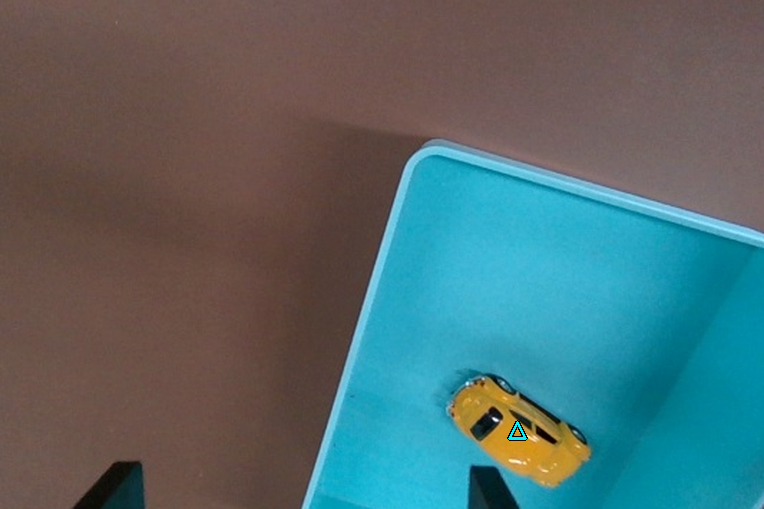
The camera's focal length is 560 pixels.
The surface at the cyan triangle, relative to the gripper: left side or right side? right
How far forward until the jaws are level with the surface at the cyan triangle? 205 mm
